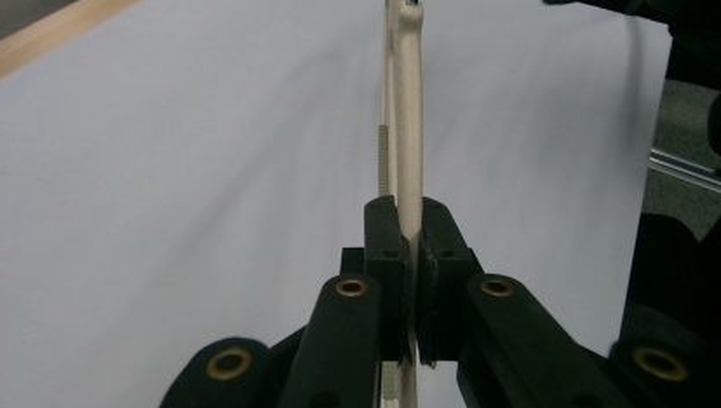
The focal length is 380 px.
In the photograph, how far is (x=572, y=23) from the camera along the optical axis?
1.235ft

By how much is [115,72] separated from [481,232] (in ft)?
1.083

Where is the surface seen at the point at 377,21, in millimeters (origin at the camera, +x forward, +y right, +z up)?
(377, 17, 182)

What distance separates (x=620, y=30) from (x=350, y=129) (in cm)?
30.0

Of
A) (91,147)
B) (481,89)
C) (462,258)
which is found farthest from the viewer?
(481,89)

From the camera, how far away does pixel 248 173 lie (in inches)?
10.52

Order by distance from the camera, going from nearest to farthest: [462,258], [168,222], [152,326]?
[462,258] < [152,326] < [168,222]

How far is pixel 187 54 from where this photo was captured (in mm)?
343

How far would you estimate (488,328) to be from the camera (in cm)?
6.1

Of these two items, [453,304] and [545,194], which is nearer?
[453,304]

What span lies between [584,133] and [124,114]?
1.189 ft

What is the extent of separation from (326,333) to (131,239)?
8.84 inches

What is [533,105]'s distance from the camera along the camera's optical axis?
0.309 m

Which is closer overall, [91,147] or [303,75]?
[91,147]

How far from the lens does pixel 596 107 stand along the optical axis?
12.14 inches

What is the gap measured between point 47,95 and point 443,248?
37.2 centimetres

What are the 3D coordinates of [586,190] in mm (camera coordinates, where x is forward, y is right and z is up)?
(261, 158, 9)

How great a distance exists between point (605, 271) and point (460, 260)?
0.659 ft

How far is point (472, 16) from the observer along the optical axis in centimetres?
38.3

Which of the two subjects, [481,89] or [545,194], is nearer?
[545,194]

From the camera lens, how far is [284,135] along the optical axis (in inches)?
11.35

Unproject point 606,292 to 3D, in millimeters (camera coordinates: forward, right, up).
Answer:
(220, 146, -52)

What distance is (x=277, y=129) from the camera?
0.291 meters
